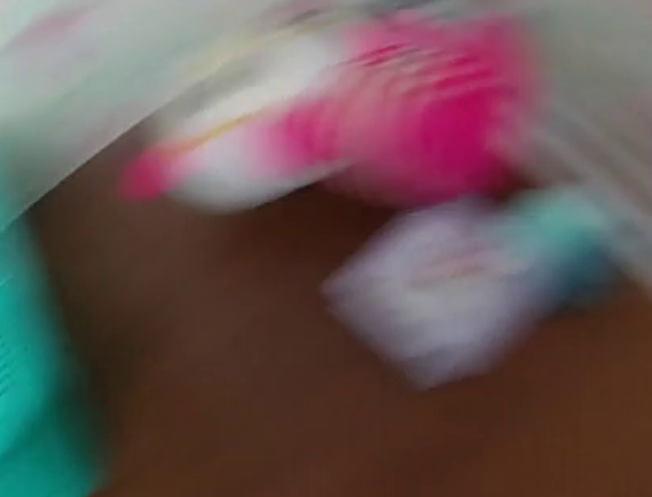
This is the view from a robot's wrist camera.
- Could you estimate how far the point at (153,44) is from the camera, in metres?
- 0.460 m.
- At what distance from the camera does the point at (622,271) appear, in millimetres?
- 290 mm.
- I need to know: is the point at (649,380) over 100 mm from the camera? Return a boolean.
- True
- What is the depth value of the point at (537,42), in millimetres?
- 392 mm.
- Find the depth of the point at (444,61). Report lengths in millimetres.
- 315 mm.
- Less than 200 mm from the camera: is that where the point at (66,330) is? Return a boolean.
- False
